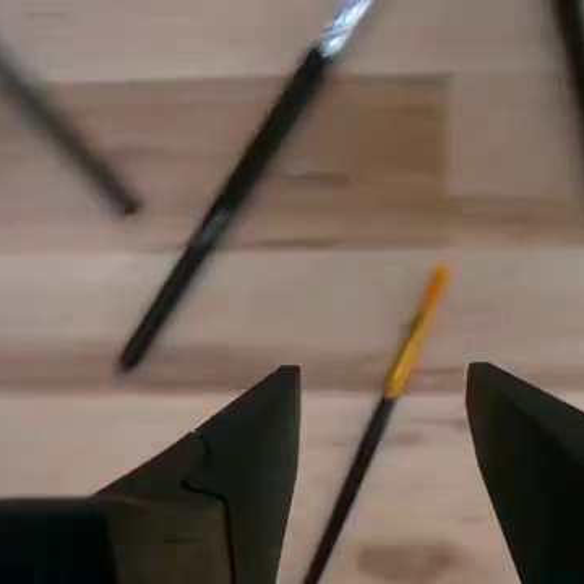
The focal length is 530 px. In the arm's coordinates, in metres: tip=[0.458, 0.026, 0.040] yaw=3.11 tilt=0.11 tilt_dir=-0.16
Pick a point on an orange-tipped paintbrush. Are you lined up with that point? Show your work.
Orange-tipped paintbrush: at (412, 331)
Where the gripper would land: (398, 310)
Error right in the picture ≈ 0.005 m
Error up in the picture ≈ -0.006 m
Picture right, in the arm's axes = (cos(yaw), sin(yaw)) = (cos(3.11), sin(3.11)) = (-1.000, 0.032)
Picture up, in the arm's axes = (-sin(yaw), cos(yaw)) = (-0.032, -1.000)
Move = error right · picture right + error up · picture up = 0.005 · (-1.000, 0.032) + (-0.006) · (-0.032, -1.000) = (-0.005, 0.006) m
Target = tip + move = (0.458, 0.026) + (-0.005, 0.006) = (0.453, 0.032) m
Distance to move = √((-0.005)² + 0.006²) = 0.008 m
Lined up (within 0.02 m)? 0.008 < 0.02, so yes
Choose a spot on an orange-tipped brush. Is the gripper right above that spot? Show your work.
Orange-tipped brush: at (391, 391)
Where the gripper would land: (398, 310)
Error right in the picture ≈ 0.000 m
Error up in the picture ≈ -0.025 m
Picture right, in the arm's axes = (cos(yaw), sin(yaw)) = (cos(3.11), sin(3.11)) = (-1.000, 0.032)
Picture up, in the arm's axes = (-sin(yaw), cos(yaw)) = (-0.032, -1.000)
Move = error right · picture right + error up · picture up = 0.000 · (-1.000, 0.032) + (-0.025) · (-0.032, -1.000) = (0.001, 0.025) m
Target = tip + move = (0.458, 0.026) + (0.001, 0.025) = (0.459, 0.051) m
Distance to move = √(0.001² + 0.025²) = 0.025 m
Lined up (within 0.02 m)? 0.025 ≥ 0.02, so no
